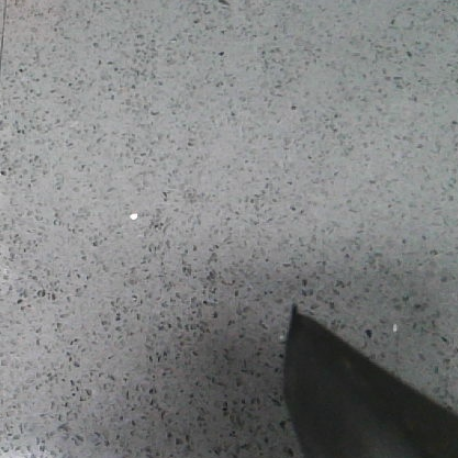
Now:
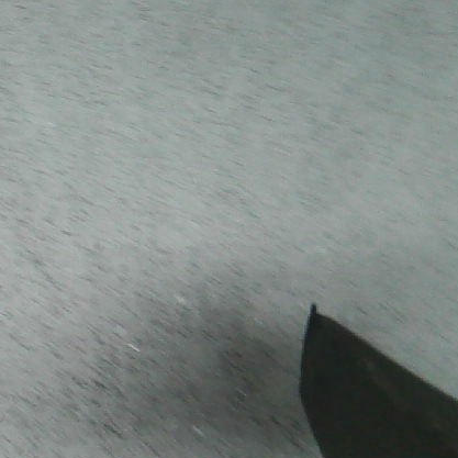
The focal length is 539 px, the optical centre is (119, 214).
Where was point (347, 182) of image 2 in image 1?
out of view
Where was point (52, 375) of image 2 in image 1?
[88, 58]
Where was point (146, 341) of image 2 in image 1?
[184, 33]
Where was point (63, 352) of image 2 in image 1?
[100, 40]
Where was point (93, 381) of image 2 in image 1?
[129, 65]
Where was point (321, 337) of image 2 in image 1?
on the gripper
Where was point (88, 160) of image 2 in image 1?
out of view
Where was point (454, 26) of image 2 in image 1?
out of view
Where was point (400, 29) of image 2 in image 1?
out of view
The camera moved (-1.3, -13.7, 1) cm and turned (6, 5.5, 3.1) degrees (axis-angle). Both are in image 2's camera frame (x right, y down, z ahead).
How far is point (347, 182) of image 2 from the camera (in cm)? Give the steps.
Match in image 1: out of view, so can't triangulate
Depth by eye ≈ 33.8 cm
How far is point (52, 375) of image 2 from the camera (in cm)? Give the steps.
Match in image 1: (88, 58)
Lens distortion: small
Corrected for the turn = (88, 58) rotated by (-6, -5.5, -3.1) degrees = (30, 120)
Disparity in y = 120 − 375 = -255 px
Pixels from centre = 120 − 214 = -94 px
Depth = (focal length × move down − pixels from centre × move ahead) / disparity = (539 × (-13.7) − (-94) × 1) / (-255) = (-7384.3 − (-94)) / (-255) = -7290.3 / (-255) = 28.6 cm
